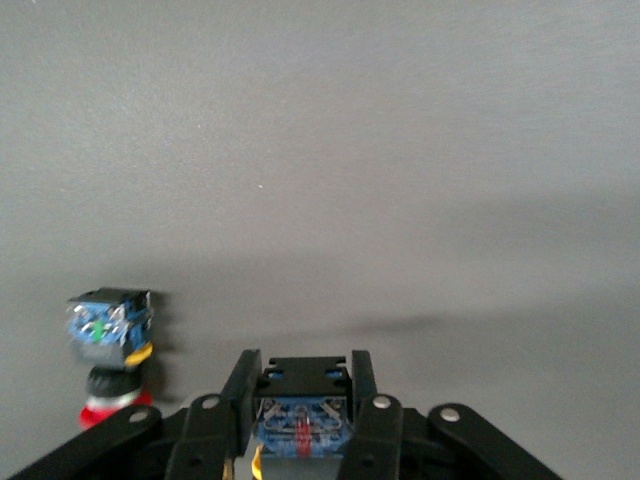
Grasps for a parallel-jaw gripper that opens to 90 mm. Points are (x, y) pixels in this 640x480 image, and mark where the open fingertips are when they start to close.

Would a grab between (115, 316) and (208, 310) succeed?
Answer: No

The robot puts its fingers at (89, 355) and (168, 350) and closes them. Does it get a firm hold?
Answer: Yes

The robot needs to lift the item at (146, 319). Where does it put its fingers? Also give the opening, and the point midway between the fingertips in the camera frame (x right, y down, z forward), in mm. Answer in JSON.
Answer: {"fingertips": [[111, 279], [139, 408]], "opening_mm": 89, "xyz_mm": [-125, 67, 243]}

